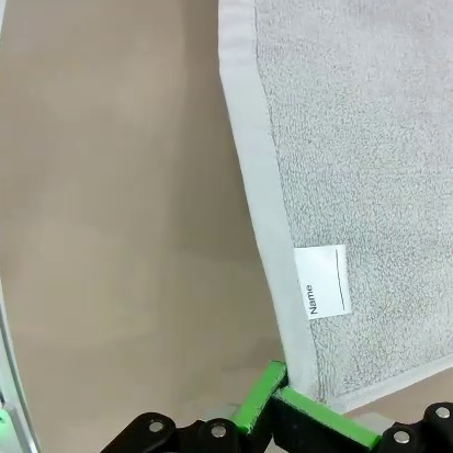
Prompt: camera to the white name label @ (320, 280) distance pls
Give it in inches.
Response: 8.4

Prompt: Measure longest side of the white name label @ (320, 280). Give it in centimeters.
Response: 3.9

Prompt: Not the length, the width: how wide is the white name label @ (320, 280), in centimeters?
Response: 2.7

